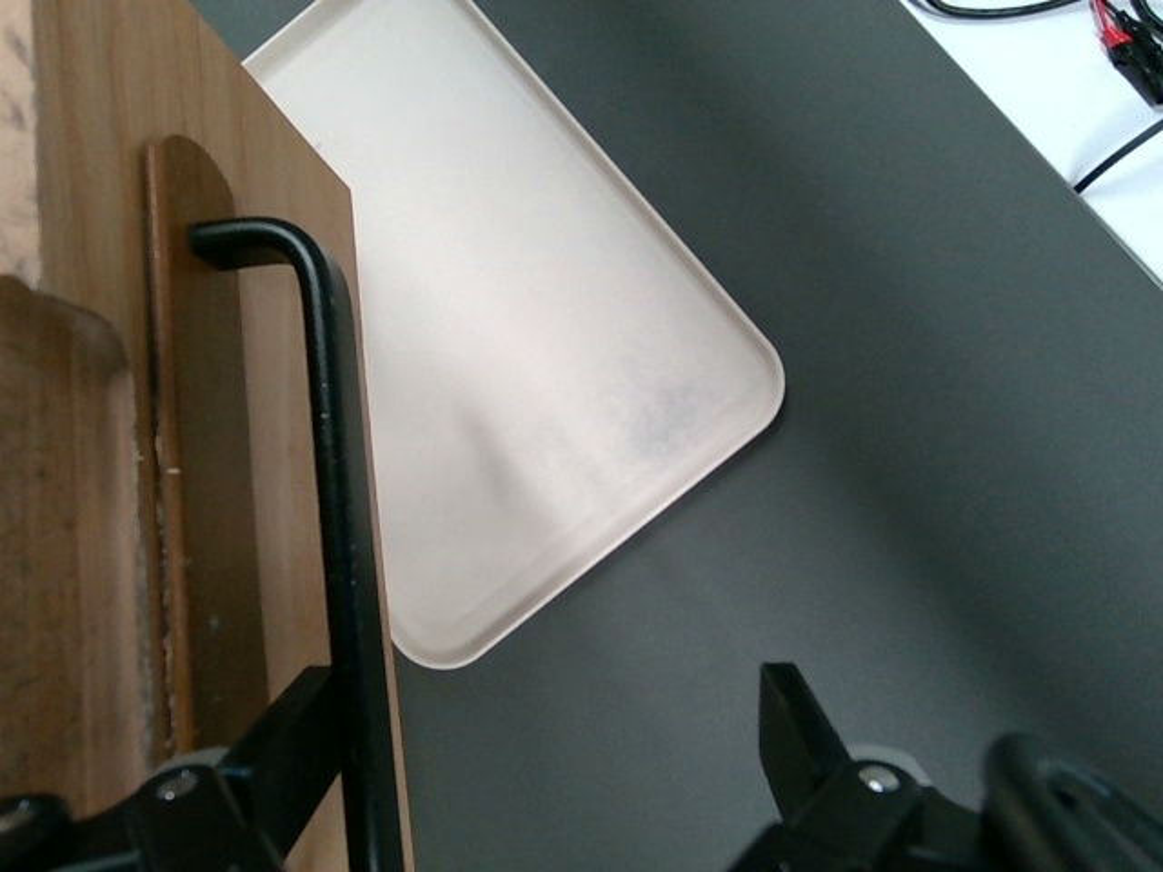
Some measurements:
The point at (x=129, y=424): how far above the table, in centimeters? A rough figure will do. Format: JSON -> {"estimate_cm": 27}
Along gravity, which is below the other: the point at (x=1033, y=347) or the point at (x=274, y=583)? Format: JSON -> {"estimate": "point at (x=1033, y=347)"}
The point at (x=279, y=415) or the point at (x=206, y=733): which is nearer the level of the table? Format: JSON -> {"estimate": "point at (x=279, y=415)"}
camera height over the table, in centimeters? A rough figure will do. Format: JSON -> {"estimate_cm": 40}
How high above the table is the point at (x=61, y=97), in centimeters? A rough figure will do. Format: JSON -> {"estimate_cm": 29}
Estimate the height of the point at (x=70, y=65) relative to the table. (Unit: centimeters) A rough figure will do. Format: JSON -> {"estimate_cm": 29}
